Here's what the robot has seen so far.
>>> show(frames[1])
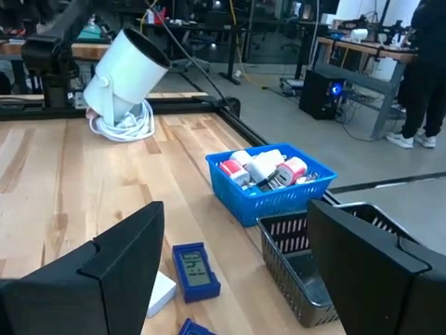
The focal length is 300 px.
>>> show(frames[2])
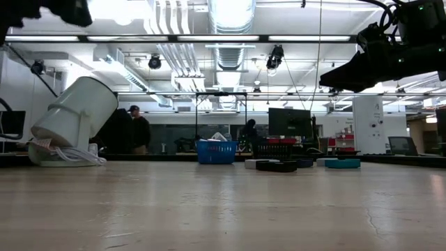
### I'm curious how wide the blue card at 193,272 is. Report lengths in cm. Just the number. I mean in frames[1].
3.4

